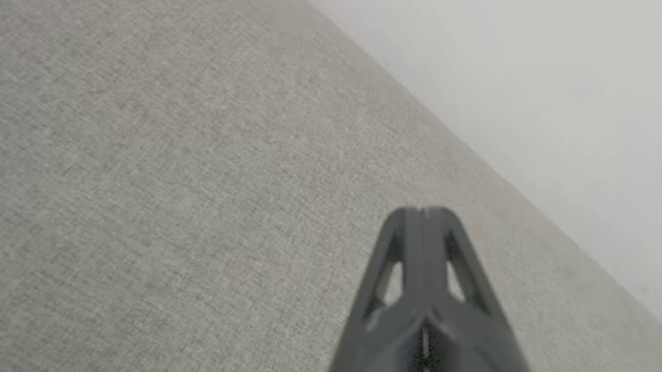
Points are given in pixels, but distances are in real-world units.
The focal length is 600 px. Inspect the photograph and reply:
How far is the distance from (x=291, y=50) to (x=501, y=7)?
0.317 metres

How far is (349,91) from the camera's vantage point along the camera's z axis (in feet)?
1.319

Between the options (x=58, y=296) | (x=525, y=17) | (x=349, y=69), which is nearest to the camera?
(x=58, y=296)

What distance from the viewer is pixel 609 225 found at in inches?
29.58

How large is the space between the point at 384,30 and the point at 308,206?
0.397 metres

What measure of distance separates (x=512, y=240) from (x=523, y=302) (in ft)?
0.193

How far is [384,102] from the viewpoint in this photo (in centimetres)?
42.6

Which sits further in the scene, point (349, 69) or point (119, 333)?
point (349, 69)

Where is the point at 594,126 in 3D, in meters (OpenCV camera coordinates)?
(0.312, -0.070, 0.669)

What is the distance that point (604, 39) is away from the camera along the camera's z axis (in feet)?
1.985

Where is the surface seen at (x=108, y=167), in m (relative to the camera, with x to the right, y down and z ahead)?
(-0.083, -0.008, 0.240)

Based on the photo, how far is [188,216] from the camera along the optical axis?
24.8 cm

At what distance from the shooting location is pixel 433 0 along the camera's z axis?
24.17 inches

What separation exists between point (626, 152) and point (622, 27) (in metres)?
0.164

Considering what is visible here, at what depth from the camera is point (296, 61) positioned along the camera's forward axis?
381 millimetres

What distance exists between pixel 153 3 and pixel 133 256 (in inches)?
6.17

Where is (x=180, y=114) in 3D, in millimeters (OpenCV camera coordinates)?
(-67, -33, 280)

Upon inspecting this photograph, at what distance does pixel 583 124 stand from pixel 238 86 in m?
0.492

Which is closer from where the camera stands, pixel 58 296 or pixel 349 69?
pixel 58 296

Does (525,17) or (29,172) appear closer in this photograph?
(29,172)

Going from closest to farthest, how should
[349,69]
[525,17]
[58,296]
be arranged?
1. [58,296]
2. [349,69]
3. [525,17]

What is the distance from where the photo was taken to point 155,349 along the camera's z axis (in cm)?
21.2

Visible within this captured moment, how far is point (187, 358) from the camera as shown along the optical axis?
0.708 ft
